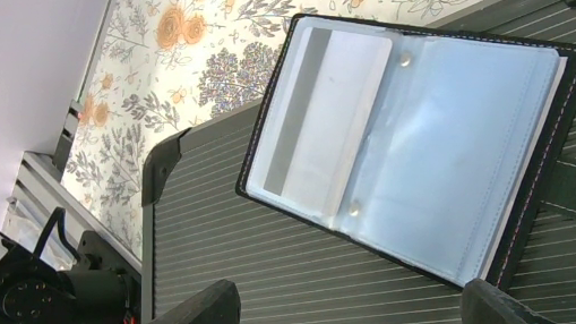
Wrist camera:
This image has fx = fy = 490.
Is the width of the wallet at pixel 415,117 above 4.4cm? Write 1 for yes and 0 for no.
1
